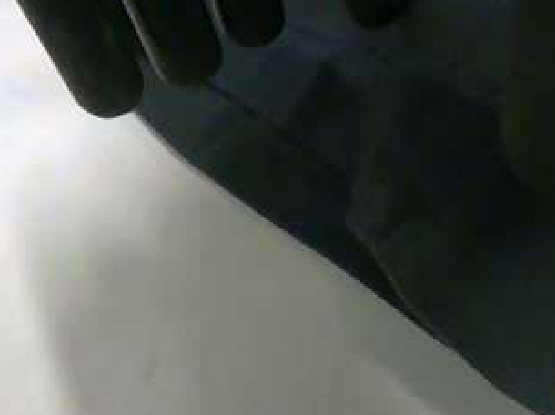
[request] the spot at (257, 235) or the spot at (13, 168) nearer to camera
[reply] the spot at (257, 235)
[request] what is distance of the spot at (11, 82) to the camera
Report lengths in m.
[reply] 0.302m
[request] Is it the case that the spot at (232, 319) lies farther from the camera than the spot at (483, 410)? Return a boolean.
[reply] true
[request] If you stretched a string from the spot at (11, 82) straight to the spot at (232, 319), how long would it be in m?
[reply] 0.184m
[request] Roughly how far is the spot at (483, 410) from the spot at (13, 168) in the actual scene in m?
[reply] 0.179m
[request] Distance of the spot at (42, 319) from the lens in m?
[reply] 0.189m
